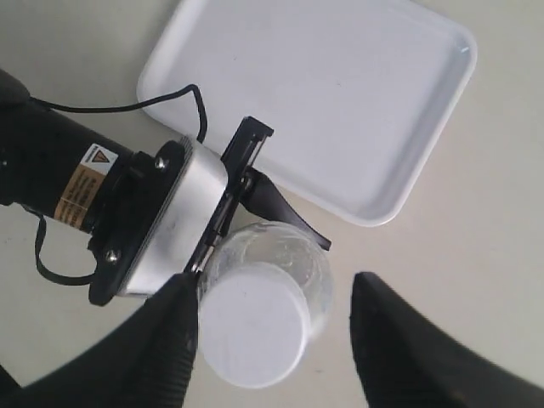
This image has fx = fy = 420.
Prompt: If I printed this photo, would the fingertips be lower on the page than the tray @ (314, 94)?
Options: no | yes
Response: yes

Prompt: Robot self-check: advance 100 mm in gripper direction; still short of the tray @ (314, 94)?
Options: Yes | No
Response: Yes

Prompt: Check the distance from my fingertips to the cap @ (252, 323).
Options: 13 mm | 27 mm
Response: 27 mm

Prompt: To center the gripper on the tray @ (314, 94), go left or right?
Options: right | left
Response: right

